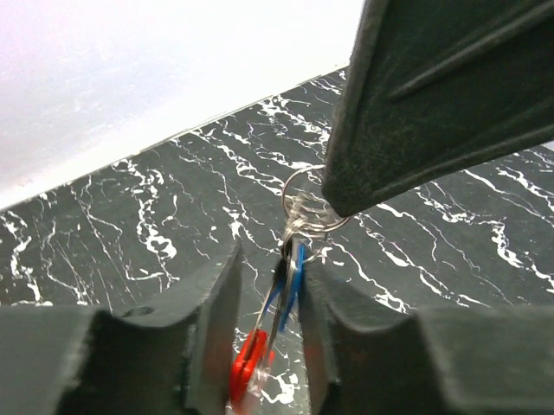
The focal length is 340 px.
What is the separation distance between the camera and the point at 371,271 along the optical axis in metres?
0.361

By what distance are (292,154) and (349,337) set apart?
18.41 inches

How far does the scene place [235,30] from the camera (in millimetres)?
533

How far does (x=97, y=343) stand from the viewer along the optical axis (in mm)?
32

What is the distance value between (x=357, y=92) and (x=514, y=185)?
483mm

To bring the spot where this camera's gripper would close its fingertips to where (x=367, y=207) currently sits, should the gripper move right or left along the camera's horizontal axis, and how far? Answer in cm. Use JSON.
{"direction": "right", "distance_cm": 2.9}

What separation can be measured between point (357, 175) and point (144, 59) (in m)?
0.472

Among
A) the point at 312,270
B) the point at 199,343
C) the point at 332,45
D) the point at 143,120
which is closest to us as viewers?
the point at 199,343

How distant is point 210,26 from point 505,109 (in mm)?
520

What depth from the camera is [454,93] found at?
7.5 centimetres

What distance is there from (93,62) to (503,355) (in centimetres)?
51.4

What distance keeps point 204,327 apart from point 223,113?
1.807 feet

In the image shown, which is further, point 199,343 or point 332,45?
point 332,45

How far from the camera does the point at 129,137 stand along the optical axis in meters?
0.507

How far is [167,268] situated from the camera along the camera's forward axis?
365 millimetres

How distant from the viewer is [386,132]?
0.084 m

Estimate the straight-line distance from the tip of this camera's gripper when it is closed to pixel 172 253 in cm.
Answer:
25.5

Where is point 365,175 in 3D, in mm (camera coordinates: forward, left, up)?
(91, -26, 9)

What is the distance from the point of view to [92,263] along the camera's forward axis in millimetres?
370

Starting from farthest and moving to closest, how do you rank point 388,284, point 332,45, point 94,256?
point 332,45
point 94,256
point 388,284

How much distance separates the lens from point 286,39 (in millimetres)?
608

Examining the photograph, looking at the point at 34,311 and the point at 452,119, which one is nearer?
the point at 34,311

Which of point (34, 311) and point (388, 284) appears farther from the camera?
point (388, 284)

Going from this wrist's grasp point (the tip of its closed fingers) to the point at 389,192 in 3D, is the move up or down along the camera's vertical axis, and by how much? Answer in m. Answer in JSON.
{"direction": "up", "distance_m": 0.024}

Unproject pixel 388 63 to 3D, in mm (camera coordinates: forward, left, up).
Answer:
(75, -26, 33)

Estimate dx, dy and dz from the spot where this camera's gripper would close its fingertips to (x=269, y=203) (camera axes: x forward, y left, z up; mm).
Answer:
(282, -1, 27)

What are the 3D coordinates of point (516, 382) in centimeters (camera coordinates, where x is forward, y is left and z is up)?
(2.9, -2.1, -1.5)
